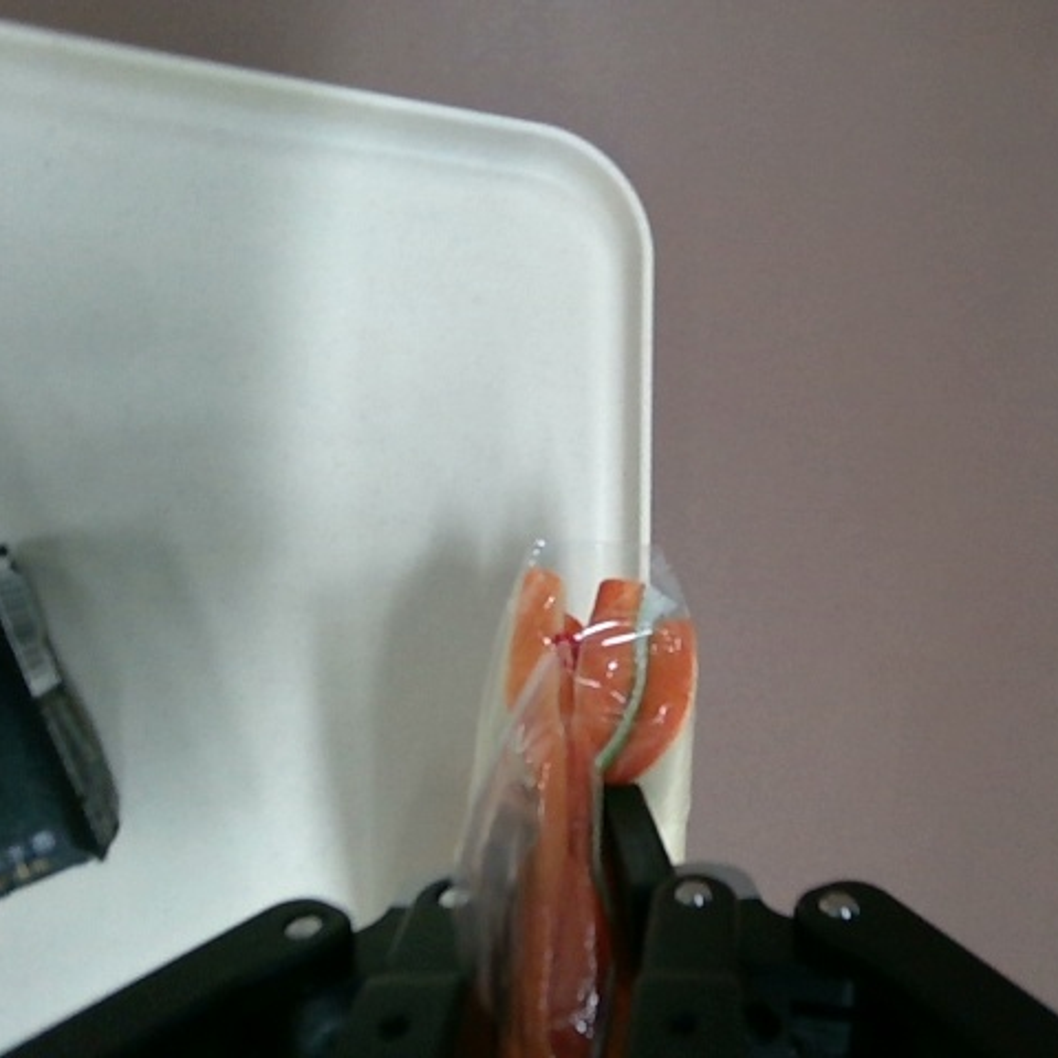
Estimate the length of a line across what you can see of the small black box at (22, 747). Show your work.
Actual span: about 7.0 cm
Endpoints: (22, 569), (22, 887)
Span in the image = 887 - 569 = 318 px
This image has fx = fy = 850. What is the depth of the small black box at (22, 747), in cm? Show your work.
Distance = focal length * actual span / span in the image = 850 * 7.0 / 318 = 18.7 cm
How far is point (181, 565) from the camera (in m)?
0.213
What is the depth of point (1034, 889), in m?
0.322
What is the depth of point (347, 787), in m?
0.227
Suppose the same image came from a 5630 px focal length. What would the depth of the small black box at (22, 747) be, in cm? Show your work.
Distance = focal length * actual span / span in the image = 5630 * 7.0 / 318 = 123.9 cm
